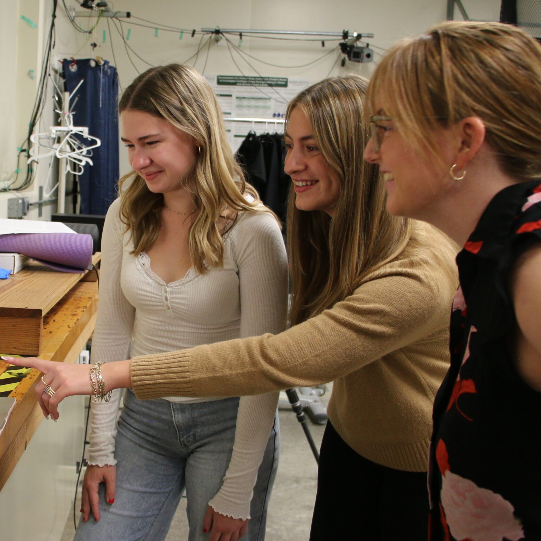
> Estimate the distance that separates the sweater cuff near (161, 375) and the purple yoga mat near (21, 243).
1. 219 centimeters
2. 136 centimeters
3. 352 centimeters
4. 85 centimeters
4
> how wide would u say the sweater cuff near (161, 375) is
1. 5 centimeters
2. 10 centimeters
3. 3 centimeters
2
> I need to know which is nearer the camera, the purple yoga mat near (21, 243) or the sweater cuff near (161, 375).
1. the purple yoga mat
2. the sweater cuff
2
